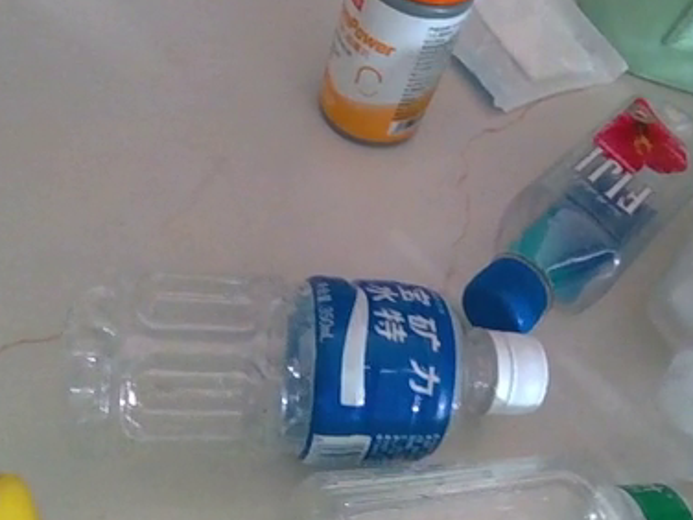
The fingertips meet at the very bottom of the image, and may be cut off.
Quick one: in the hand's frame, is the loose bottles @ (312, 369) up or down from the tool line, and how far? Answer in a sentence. The up/down move of the end effector in its own frame that lines it up with the loose bottles @ (312, 369) is 2.4 inches down.
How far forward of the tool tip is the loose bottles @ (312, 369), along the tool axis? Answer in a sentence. Along where the gripper points, the separation between its tips and the loose bottles @ (312, 369) is 4.5 inches.
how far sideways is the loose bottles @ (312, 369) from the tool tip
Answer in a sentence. Measured sideways from the fingers, the position of the loose bottles @ (312, 369) is 1.0 inches to the left.
